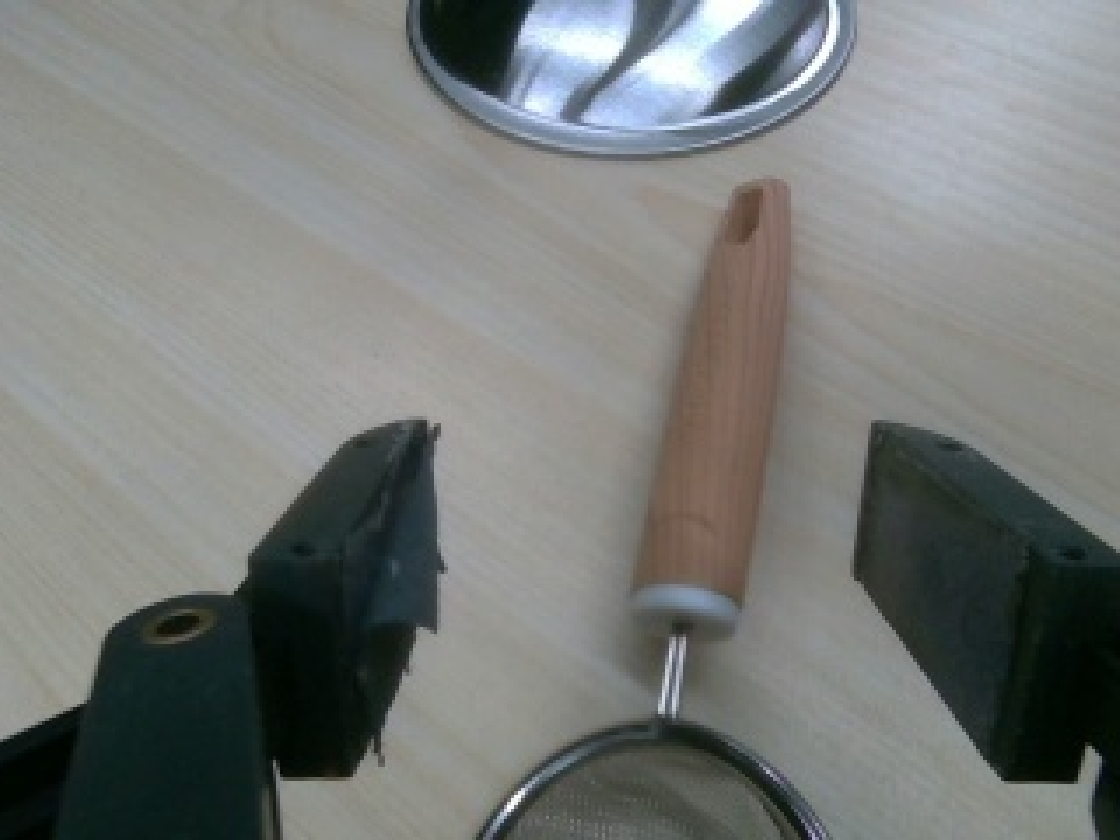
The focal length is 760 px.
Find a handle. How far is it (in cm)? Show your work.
Position in the image: (715, 453)
Opposite edges: (674, 398), (771, 414)
Size in the image = √((771 - 674)² + (414 - 398)²) = 98 px
Actual size ≈ 2.1 cm
Distance = focal length × actual size / size in the image = 760 × 2.1 / 98 = 16.3 cm
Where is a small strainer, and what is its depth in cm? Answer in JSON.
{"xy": [656, 778], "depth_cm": 13.9}
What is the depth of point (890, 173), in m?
0.214
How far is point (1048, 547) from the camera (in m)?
0.069
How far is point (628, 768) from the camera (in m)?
0.140
